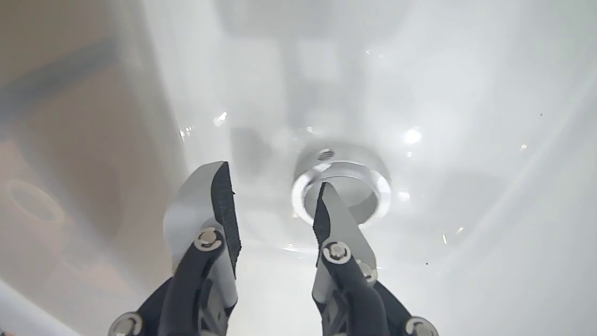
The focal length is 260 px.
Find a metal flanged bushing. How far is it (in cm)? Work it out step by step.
Position in the image: (358, 174)
Edges: (293, 181), (390, 185)
Size in the image = √((390 - 293)² + (185 - 181)²) = 97 px
True size ≈ 4.8 cm
Distance = focal length × true size / size in the image = 260 × 4.8 / 97 = 12.9 cm
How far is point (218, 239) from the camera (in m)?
0.088
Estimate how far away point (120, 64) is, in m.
0.099
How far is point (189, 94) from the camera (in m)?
0.117
